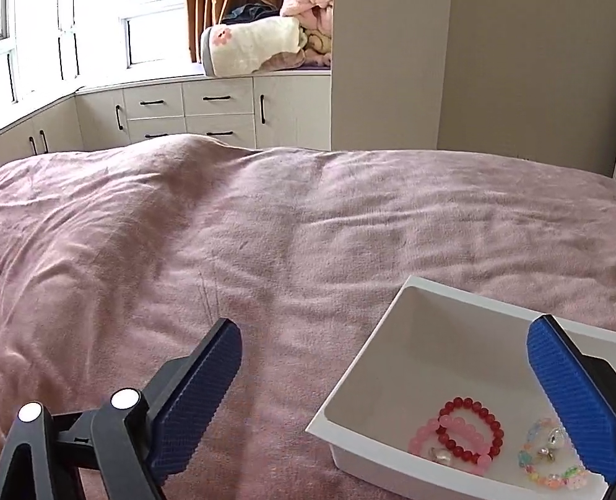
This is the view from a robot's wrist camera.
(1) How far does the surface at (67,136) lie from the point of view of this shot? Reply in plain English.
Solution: 166.8 centimetres.
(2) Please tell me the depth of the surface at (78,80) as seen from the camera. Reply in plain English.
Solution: The camera is 199.8 centimetres from the surface at (78,80).
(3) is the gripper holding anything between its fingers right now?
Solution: No, the gap between the fingers is empty.
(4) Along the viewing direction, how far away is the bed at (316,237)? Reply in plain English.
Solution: Its depth is about 55.9 centimetres.
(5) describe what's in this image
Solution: A gripper with blue pads is over a pink-covered bed with a white bin of beaded bracelets on it, and there are white cabinets and windows in the background.
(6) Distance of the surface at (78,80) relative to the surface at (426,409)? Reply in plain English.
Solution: 265.7 centimetres or so.
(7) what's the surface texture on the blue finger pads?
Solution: They're covered in fine ridges or small bumps.
